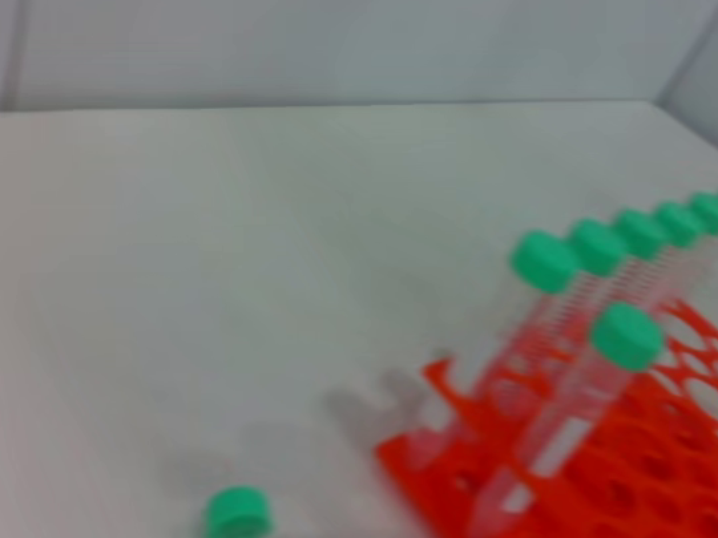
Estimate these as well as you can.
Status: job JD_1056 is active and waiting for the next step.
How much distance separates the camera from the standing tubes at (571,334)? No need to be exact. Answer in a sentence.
The distance between the lens and the standing tubes at (571,334) is 12 inches.

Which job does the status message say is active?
The active job is JD_1056.

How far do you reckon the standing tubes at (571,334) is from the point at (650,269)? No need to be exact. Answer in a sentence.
Measured in 3D, the distance from the standing tubes at (571,334) to the point at (650,269) is 2 inches.

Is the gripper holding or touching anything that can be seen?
Not that can be seen

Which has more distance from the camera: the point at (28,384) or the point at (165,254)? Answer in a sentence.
Measured from the camera, the farther of the point at (165,254) and the point at (28,384) is the point at (165,254).

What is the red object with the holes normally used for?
Holding tubes upright

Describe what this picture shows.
A blurry view of a red rack holding clear tubes with green tops on a pale surface, with another green top near the bottom edge.

